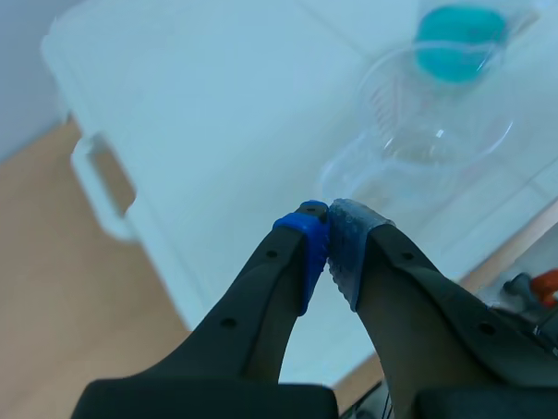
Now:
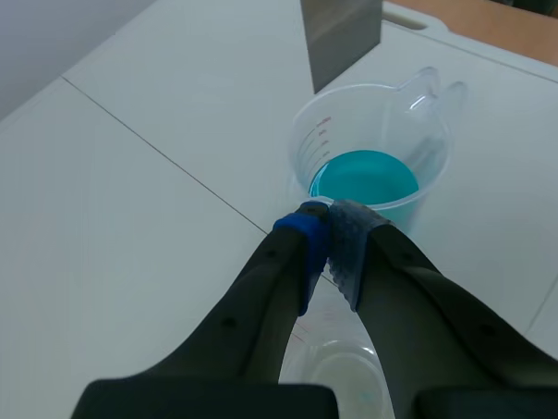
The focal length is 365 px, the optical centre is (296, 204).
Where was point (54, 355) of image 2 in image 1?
[181, 128]
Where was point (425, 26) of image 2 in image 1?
out of view
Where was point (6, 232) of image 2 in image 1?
[143, 45]
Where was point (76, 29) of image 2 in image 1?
out of view
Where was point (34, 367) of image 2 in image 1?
[166, 134]
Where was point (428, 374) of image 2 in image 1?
on the gripper
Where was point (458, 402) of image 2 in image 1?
on the gripper
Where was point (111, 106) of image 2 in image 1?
out of view
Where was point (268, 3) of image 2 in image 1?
out of view
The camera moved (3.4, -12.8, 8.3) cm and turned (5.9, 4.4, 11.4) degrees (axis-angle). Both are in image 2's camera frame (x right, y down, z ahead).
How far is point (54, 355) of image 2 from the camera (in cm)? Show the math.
Match in image 1: (181, 128)
Lens distortion: small
With the camera's turn undone = (181, 128) rotated by (-5.9, -4.4, -11.4) degrees = (142, 192)
Disparity in y = 192 - 355 = -163 px
Pixels from centre = 192 - 204 = -12 px
Depth = (focal length * move down - pixels from centre * move ahead) / disparity = (365 * (-12.8) - (-12) * 8.3) / (-163) = (-4672 - (-99.6)) / (-163) = -4572.4 / (-163) = 28.1 cm
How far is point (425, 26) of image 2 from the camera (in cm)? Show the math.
Match in image 1: out of view, so can't triangulate
Estimated depth ≈ 39.2 cm
